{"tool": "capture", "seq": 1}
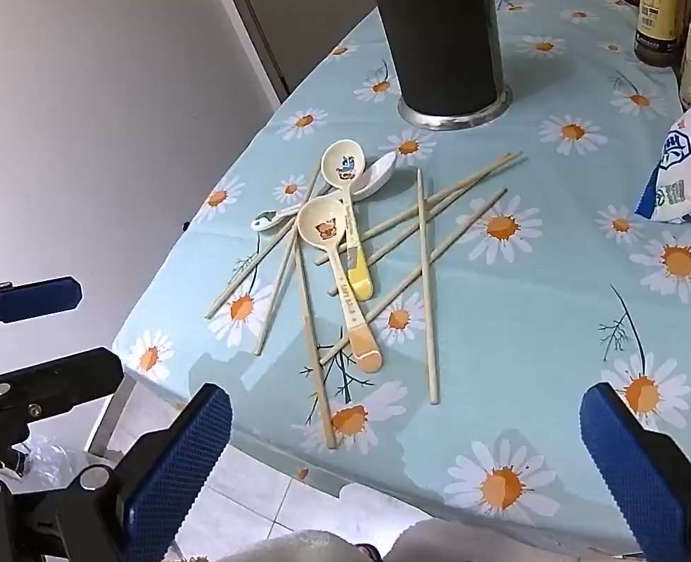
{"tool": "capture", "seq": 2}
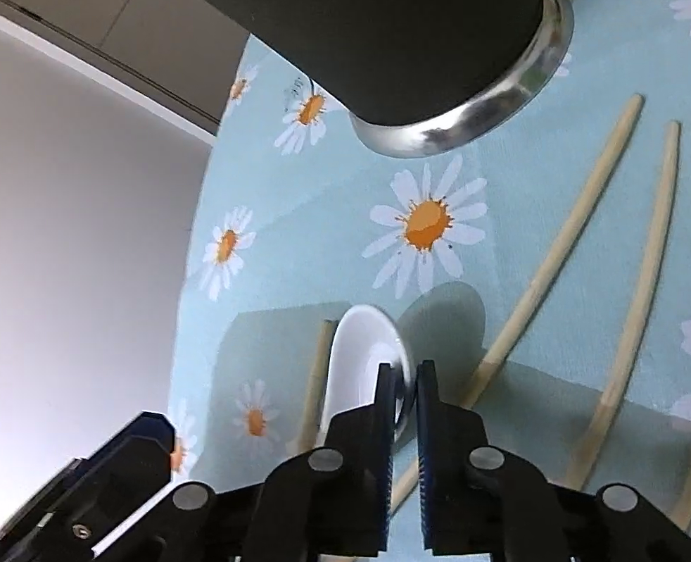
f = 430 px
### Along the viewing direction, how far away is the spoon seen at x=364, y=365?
5.3 inches.

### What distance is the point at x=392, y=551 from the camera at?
4.8 inches.

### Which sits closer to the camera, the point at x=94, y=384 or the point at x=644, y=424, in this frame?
The point at x=644, y=424.

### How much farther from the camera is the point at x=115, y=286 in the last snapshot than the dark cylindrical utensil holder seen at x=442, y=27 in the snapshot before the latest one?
36.6 inches.

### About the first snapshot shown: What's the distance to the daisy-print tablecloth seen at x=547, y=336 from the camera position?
9.6 inches.

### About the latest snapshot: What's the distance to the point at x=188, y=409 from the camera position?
9.5 inches.

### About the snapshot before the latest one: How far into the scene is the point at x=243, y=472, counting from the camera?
48.5 inches.

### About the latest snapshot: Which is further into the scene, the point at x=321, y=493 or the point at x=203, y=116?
The point at x=203, y=116.

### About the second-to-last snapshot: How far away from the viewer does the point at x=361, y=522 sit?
40.7 inches.

